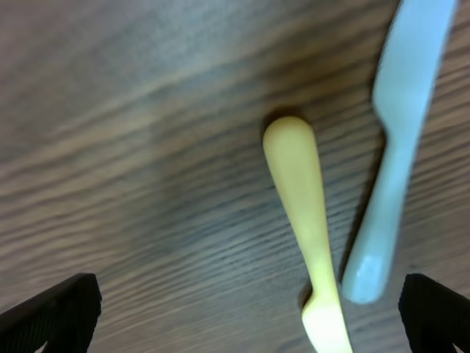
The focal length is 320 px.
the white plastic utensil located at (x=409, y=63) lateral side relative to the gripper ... right
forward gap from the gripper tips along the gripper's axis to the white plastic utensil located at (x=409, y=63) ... 0.061 meters
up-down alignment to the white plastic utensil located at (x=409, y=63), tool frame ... up 0.060 meters
